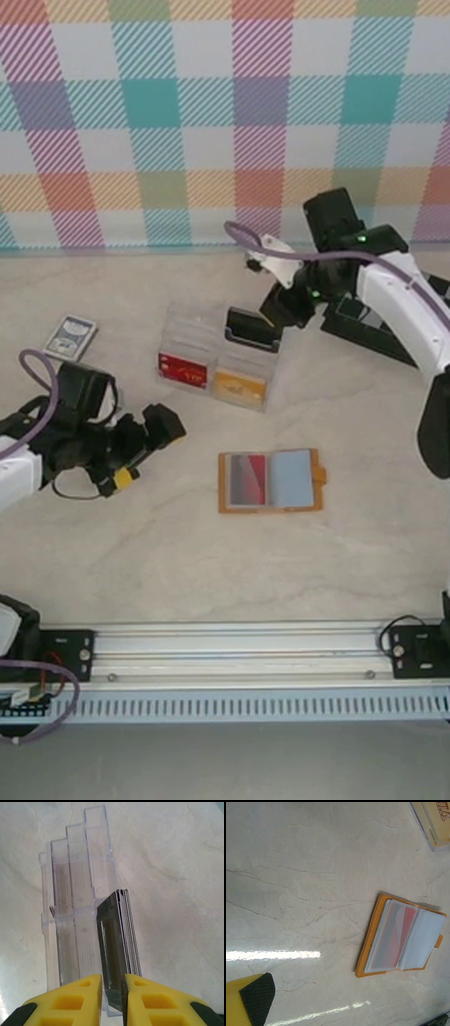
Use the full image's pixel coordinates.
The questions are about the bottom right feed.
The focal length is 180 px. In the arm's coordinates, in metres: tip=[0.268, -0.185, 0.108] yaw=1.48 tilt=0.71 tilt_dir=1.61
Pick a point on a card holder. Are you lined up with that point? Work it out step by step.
Card holder: at (402, 942)
Spot straight below the gripper: (293, 927)
Offset right in the image ~ 0.138 m
Offset up in the image ~ -0.061 m
Image right, in the arm's axes = (cos(yaw), sin(yaw)) = (cos(1.48), sin(1.48)) = (0.091, 0.996)
Image up, in the arm's axes = (-sin(yaw), cos(yaw)) = (-0.996, 0.091)
Move = offset right * image right + offset up * image up = 0.138 * (0.091, 0.996) + (-0.061) * (-0.996, 0.091) = (0.073, 0.132) m
New position = tip + move = (0.268, -0.185) + (0.073, 0.132) = (0.341, -0.053) m
Length of the move = sqrt(0.073**2 + 0.132**2) = 0.151 m
Lined up (within 0.02 m)? 0.151 >= 0.02, so no
